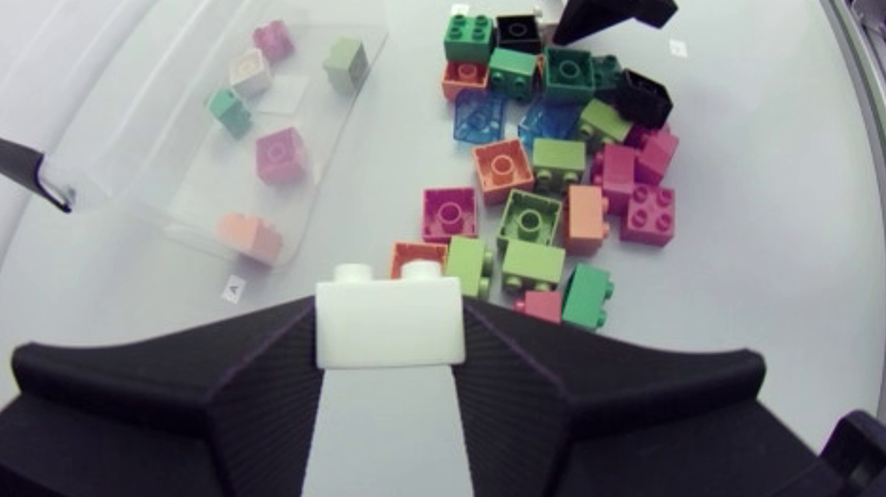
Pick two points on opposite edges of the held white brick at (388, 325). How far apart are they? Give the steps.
Physical span ~ 2.0 cm
Opposite edges: (388, 279), (388, 367)
Span in the image = 367 - 279 = 88 px
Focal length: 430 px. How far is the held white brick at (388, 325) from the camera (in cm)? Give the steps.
Distance from the camera = focal length * physical span / span in the image = 430 * 2.0 / 88 = 9.8 cm
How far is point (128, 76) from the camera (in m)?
0.275
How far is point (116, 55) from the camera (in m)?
0.262
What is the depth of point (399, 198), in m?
0.285
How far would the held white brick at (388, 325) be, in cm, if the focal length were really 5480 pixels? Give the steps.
Distance from the camera = focal length * physical span / span in the image = 5480 * 2.0 / 88 = 124.5 cm
